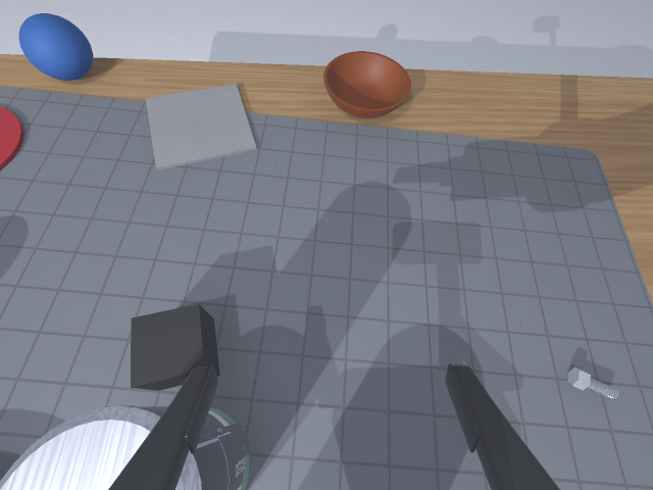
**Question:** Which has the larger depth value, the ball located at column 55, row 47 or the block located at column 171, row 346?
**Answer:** ball

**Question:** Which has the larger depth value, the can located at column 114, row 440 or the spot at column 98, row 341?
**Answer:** spot at column 98, row 341

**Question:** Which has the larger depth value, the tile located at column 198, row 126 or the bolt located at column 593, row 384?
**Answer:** tile

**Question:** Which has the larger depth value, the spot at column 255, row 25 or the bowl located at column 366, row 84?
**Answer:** spot at column 255, row 25

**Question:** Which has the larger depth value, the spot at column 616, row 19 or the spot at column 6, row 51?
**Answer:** spot at column 616, row 19

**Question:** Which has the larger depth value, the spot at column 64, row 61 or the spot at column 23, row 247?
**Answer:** spot at column 64, row 61

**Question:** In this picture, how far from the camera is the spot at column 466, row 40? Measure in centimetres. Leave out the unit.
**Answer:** 175.3

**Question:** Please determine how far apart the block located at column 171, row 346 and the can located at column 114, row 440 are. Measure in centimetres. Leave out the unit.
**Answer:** 9.4

